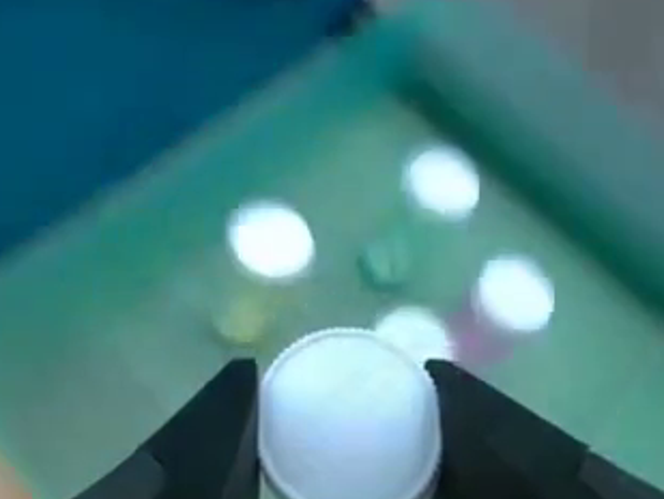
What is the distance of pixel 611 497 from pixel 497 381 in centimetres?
22.5

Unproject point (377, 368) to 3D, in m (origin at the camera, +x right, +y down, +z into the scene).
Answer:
(0.006, 0.017, 0.096)

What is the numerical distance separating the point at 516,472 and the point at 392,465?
0.073 feet

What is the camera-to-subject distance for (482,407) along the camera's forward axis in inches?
3.38

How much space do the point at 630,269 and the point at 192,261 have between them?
0.650 ft

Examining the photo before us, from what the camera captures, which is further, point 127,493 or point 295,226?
point 295,226

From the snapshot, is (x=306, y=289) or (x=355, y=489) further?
(x=306, y=289)

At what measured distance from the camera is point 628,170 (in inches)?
11.89

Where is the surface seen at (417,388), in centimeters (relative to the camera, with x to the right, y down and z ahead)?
(1.2, 1.9, 9.5)

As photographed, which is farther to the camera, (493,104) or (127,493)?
(493,104)

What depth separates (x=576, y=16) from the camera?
5.705 feet

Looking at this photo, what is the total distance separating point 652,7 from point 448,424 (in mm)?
2053

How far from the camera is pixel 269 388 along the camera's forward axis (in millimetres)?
94

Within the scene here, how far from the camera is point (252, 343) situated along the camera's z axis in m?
0.252

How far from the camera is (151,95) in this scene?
29.4 centimetres

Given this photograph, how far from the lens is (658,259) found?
1.021 ft

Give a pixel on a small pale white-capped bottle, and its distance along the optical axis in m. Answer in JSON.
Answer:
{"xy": [347, 426], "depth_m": 0.090}

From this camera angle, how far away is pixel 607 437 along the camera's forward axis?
28.9cm
